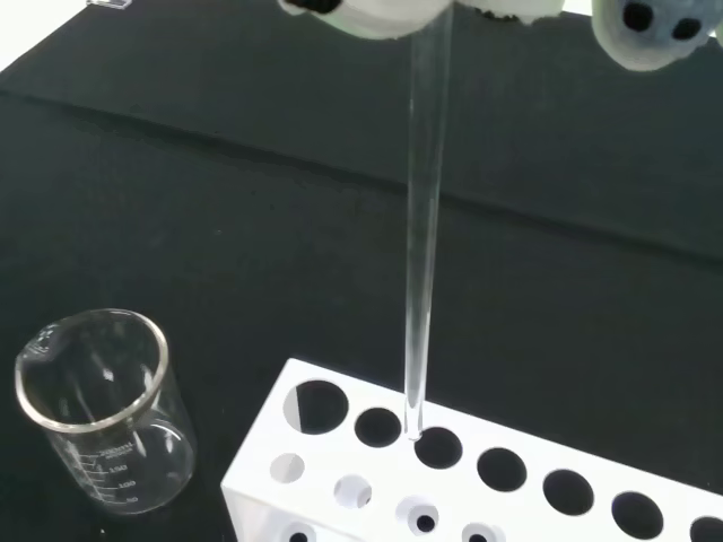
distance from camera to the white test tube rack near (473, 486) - 29.8cm
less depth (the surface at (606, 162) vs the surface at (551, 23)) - the surface at (606, 162)
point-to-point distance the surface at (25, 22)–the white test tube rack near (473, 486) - 69.8cm
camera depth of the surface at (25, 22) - 73.8cm
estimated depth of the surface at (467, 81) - 66.4cm
